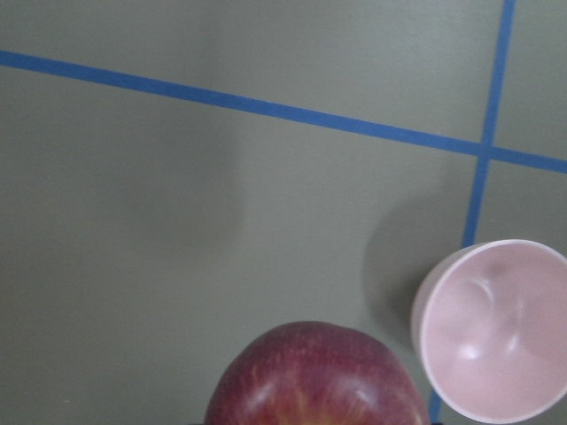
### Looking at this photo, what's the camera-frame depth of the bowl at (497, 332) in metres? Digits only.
0.310

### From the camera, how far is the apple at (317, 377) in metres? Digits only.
0.128

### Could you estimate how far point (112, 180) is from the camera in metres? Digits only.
0.292

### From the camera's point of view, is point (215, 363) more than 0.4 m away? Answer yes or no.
No.

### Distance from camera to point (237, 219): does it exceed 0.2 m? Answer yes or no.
Yes.

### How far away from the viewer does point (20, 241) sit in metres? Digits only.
0.287

